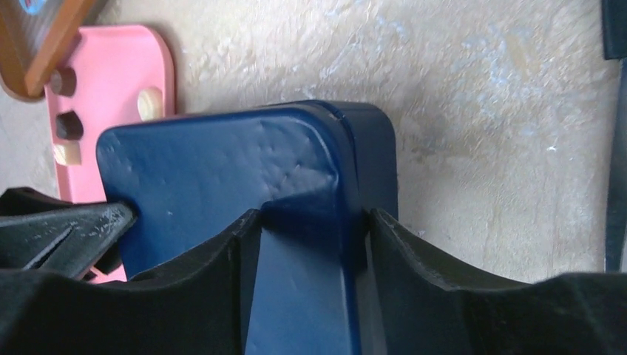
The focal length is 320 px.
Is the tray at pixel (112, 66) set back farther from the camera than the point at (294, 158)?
yes
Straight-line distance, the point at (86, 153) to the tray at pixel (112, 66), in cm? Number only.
11.6
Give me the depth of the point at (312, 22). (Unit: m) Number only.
0.188
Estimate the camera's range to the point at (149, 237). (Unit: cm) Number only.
20.3
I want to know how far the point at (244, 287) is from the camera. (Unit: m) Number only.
0.112
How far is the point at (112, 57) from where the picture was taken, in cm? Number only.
29.6
